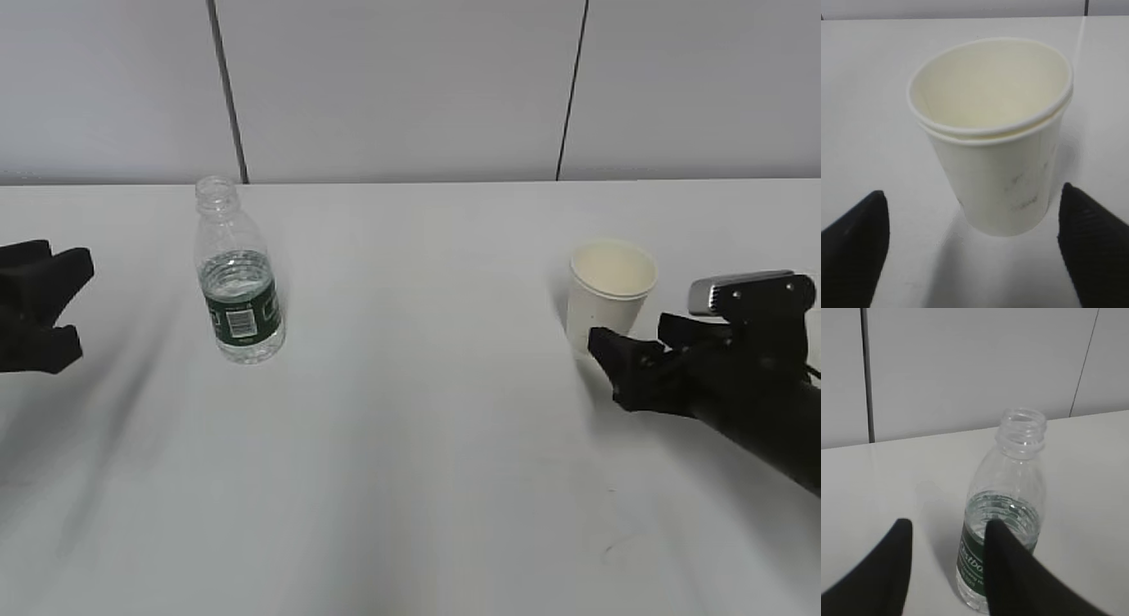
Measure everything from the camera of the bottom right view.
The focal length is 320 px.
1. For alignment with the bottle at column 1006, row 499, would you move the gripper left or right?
Right.
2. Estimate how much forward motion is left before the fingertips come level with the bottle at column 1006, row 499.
9.7 cm.
